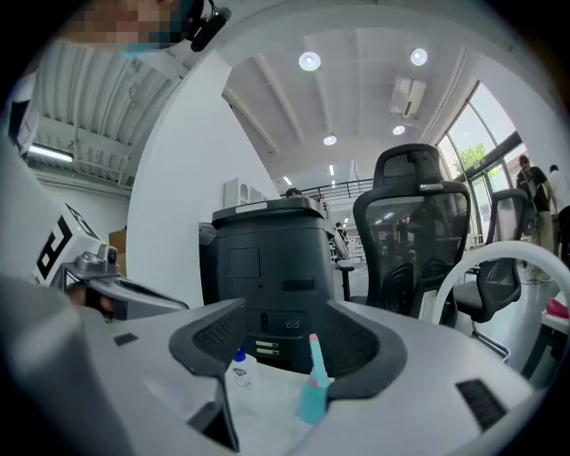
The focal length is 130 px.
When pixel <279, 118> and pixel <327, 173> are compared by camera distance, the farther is pixel <327, 173>.
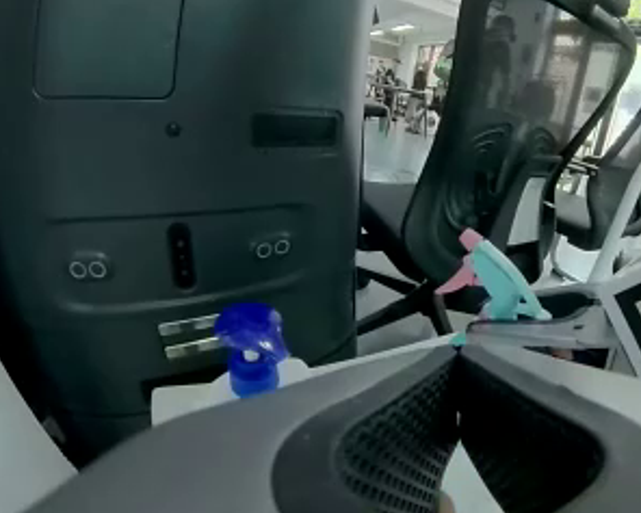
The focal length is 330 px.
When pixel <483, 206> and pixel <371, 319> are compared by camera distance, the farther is pixel <371, 319>.
